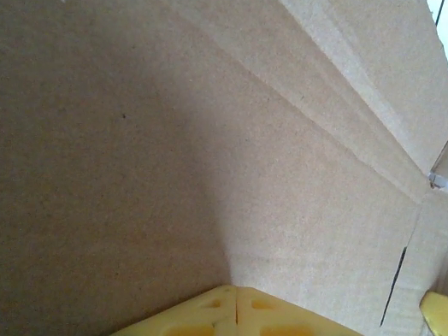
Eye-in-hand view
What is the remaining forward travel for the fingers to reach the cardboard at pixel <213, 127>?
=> 8 mm.
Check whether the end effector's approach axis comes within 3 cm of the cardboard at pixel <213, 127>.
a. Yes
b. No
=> b
